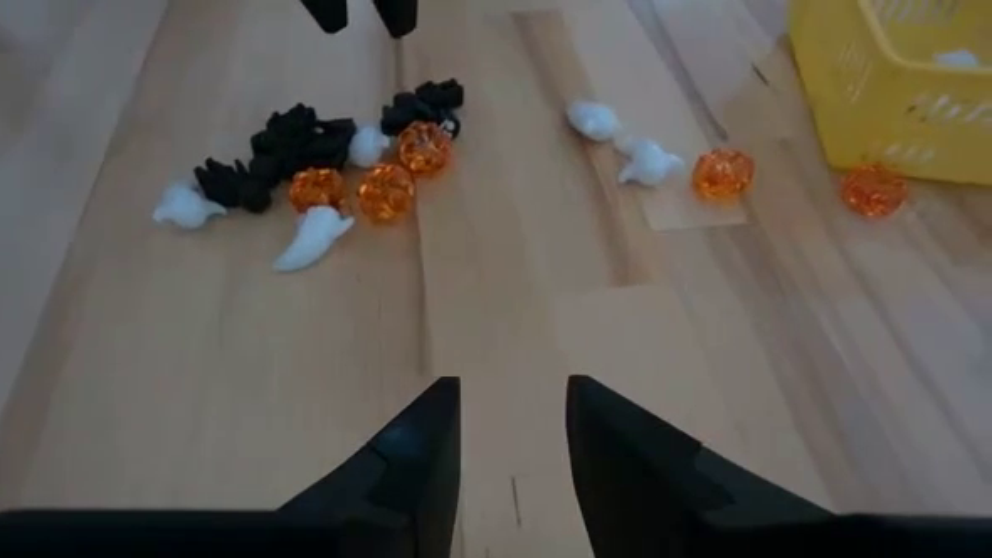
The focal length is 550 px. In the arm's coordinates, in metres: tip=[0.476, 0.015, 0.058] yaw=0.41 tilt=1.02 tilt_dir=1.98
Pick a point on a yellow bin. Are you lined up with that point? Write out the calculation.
Yellow bin: pixel (900, 106)
Where the gripper would land if it went straight down: (495, 498)
Offset right in the image ~ 0.154 m
Offset up in the image ~ 0.131 m
Image right, in the arm's axes = (cos(yaw), sin(yaw)) = (cos(0.41), sin(0.41)) = (0.917, 0.399)
Image up, in the arm's axes = (-sin(yaw), cos(yaw)) = (-0.399, 0.917)
Move = offset right * image right + offset up * image up = 0.154 * (0.917, 0.399) + 0.131 * (-0.399, 0.917) = (0.089, 0.182) m
Target = tip + move = (0.476, 0.015) + (0.089, 0.182) = (0.565, 0.197) m
Distance to move = sqrt(0.089**2 + 0.182**2) = 0.203 m
Lined up (within 0.02 m)? 0.203 >= 0.02, so no
